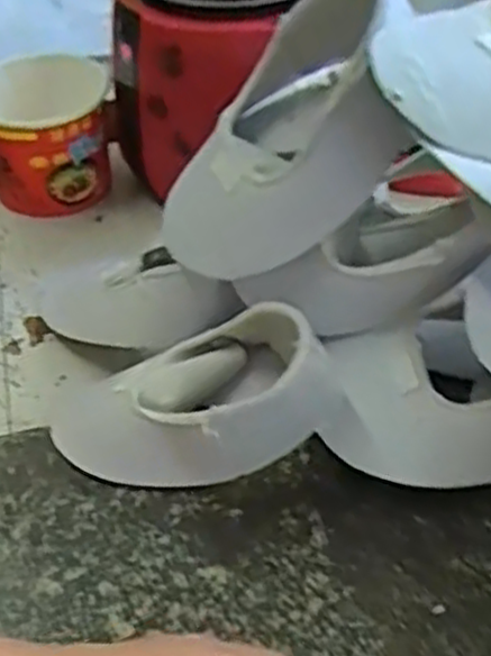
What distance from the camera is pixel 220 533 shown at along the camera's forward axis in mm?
427

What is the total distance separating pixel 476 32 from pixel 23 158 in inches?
15.38

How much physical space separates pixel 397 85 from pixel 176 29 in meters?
0.273

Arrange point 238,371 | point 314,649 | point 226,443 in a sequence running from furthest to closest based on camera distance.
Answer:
point 238,371
point 226,443
point 314,649

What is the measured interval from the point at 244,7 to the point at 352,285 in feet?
0.903

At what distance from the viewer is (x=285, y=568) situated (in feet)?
1.340

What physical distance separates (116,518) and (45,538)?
0.039 metres

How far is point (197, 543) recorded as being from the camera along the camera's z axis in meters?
0.423

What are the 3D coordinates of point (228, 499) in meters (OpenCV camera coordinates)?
(-0.009, 0.093, 0.443)

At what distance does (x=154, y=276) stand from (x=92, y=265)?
103 millimetres

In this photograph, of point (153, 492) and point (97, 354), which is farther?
point (97, 354)

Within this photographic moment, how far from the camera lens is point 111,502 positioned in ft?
1.455

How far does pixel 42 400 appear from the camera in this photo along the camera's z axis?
0.536m

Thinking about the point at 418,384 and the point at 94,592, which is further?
the point at 418,384

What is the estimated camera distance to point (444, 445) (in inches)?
17.46

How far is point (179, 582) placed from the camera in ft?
1.325

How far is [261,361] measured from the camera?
0.491 m

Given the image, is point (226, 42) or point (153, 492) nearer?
point (153, 492)

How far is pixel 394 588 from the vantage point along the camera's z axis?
402mm

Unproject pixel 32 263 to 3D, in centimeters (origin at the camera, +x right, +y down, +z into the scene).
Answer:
(-17.0, -5.1, 66.7)

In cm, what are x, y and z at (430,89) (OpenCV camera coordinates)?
(8.1, -10.3, 38.1)

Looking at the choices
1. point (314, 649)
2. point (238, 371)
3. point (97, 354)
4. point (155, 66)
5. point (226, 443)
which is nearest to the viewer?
point (314, 649)
